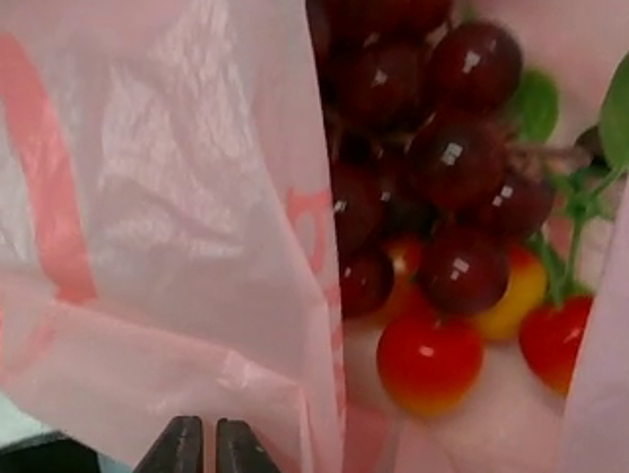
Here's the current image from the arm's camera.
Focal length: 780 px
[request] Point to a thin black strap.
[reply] I can't find the thin black strap in this picture.
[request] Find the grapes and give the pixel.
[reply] (410, 114)
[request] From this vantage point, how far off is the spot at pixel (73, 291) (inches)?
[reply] ~5.6 in.
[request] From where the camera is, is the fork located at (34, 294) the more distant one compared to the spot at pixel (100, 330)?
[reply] There isn't a fork in this view.
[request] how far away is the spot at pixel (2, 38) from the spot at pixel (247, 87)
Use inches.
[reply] ~2.1 in.
